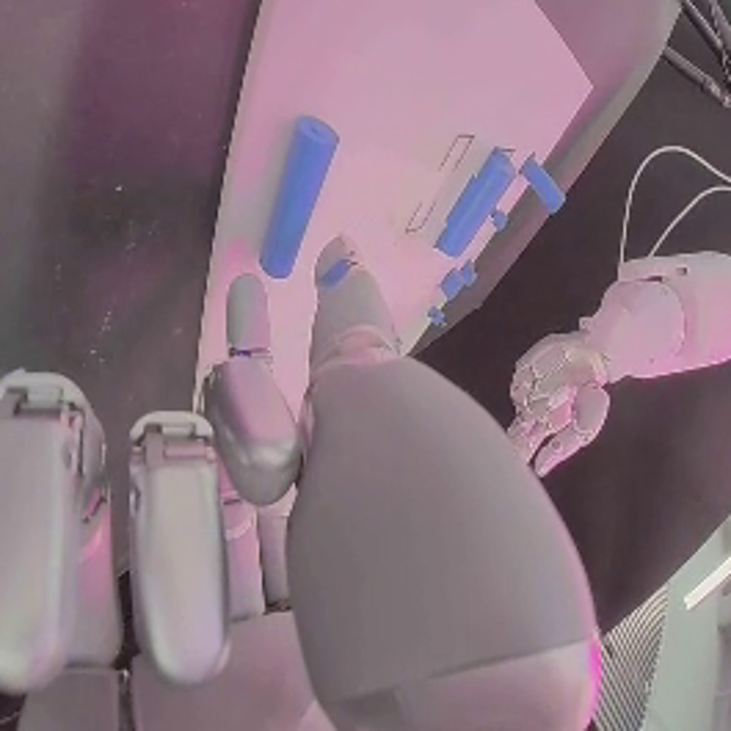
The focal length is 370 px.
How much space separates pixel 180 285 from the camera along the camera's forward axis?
0.131 m

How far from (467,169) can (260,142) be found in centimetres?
13.2

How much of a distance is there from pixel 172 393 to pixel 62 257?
0.100 m

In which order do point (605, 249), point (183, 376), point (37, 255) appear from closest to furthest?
1. point (37, 255)
2. point (183, 376)
3. point (605, 249)

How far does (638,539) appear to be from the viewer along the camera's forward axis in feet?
3.206

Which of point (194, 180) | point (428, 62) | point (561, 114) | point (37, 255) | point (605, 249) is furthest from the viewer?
point (605, 249)

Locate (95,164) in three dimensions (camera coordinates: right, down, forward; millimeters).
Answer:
(-66, -42, 73)

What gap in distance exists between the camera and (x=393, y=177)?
0.584 feet

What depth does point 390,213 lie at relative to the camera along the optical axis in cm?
20.0

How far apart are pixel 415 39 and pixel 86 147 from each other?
0.113 metres

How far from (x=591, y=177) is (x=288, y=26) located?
32.72 inches

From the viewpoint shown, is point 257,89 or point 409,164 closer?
point 257,89

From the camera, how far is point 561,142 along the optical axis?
0.372 meters

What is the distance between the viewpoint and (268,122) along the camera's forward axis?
0.104 meters

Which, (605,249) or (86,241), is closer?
(86,241)

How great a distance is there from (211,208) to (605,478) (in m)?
1.245

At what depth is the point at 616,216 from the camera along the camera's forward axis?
685 millimetres

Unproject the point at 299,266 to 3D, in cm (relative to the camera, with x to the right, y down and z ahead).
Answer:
(-3.1, -3.8, 17.4)

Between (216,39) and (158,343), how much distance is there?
4.01 inches

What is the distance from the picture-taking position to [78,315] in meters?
0.099

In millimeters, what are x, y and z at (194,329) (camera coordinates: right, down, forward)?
(-76, -13, 155)

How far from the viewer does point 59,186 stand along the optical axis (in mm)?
68

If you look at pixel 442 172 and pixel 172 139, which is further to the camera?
pixel 442 172
